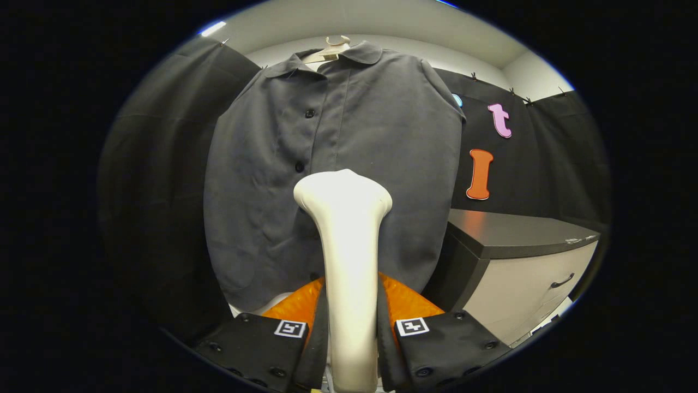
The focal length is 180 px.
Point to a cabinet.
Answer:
[523,256]

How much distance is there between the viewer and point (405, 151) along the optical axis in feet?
0.756

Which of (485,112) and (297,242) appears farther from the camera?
(485,112)

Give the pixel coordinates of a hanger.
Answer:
[336,46]

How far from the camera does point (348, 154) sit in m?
0.243

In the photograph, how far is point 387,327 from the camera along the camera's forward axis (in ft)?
0.223

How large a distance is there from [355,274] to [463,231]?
16.7 cm

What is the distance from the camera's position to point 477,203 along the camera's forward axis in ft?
2.874

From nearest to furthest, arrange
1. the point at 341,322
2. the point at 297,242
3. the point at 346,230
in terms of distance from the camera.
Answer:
1. the point at 341,322
2. the point at 346,230
3. the point at 297,242

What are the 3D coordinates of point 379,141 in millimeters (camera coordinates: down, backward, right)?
(-100, -237, 37)

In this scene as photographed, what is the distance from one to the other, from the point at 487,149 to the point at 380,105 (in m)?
0.974

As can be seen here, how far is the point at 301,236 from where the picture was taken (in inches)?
9.45

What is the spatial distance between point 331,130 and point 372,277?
22.8 cm

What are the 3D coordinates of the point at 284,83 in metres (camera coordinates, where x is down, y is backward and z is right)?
(-0.270, -0.252, -0.135)

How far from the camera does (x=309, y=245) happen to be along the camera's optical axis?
0.240m

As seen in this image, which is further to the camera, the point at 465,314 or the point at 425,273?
the point at 425,273

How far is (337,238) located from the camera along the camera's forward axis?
13.0 cm

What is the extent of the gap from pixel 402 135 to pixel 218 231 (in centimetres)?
35.6

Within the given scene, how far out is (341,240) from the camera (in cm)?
12.8
